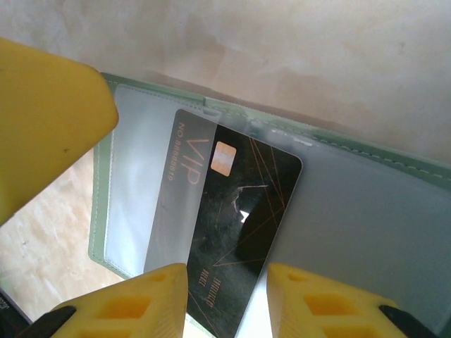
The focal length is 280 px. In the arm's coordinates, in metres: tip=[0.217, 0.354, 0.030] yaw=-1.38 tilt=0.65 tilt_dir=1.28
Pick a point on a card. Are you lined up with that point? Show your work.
Card: pixel (239, 204)
Going straight down, the gripper lands at: (250, 258)
Gap right in the image ≈ -0.005 m
Gap up in the image ≈ 0.021 m
Image right, in the arm's axes = (cos(yaw), sin(yaw)) = (cos(-1.38), sin(-1.38)) = (0.190, -0.982)
Image up, in the arm's axes = (-sin(yaw), cos(yaw)) = (0.982, 0.190)
Move = gap right * image right + gap up * image up = -0.005 * (0.190, -0.982) + 0.021 * (0.982, 0.190) = (0.020, 0.009) m
Goal = tip + move = (0.217, 0.354) + (0.020, 0.009) = (0.237, 0.363) m
Length of the move = sqrt(0.020^2 + 0.009^2) = 0.022 m
Lined up (within 0.02 m)? 0.022 >= 0.02, so no
